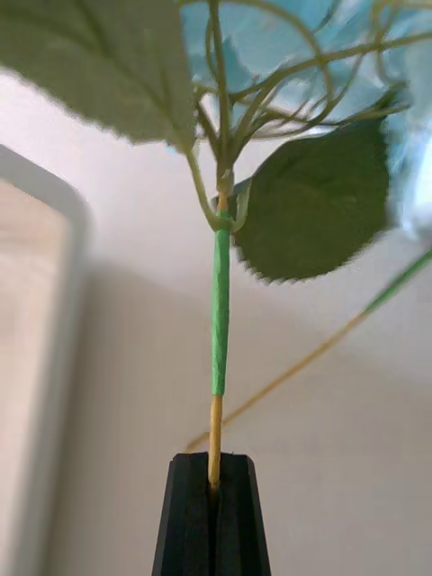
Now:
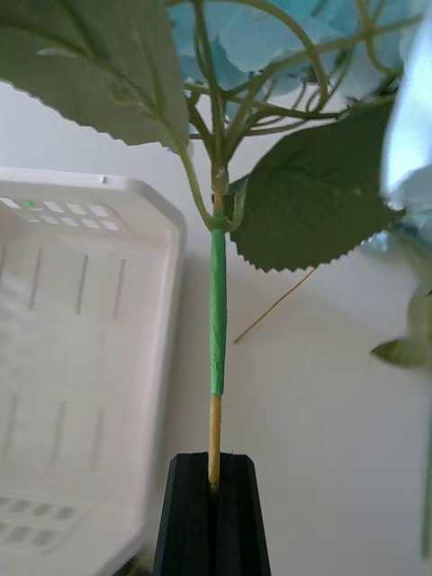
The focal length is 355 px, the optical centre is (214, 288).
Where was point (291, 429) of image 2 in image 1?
out of view
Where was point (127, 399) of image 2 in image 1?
out of view
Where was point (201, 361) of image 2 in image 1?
[121, 461]
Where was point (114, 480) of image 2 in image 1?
out of view
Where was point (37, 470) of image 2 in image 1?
out of view
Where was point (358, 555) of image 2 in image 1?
out of view
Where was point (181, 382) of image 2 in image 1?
[85, 501]
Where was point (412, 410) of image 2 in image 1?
out of view
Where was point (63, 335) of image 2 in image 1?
out of view
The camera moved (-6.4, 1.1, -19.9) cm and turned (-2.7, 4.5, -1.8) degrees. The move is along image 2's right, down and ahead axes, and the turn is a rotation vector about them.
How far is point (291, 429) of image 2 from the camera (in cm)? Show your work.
Same point in image 1: out of view, so can't triangulate
Depth by eye ~ 40.6 cm
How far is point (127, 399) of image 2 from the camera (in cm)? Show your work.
Same point in image 1: out of view, so can't triangulate
Depth by eye ~ 41.0 cm
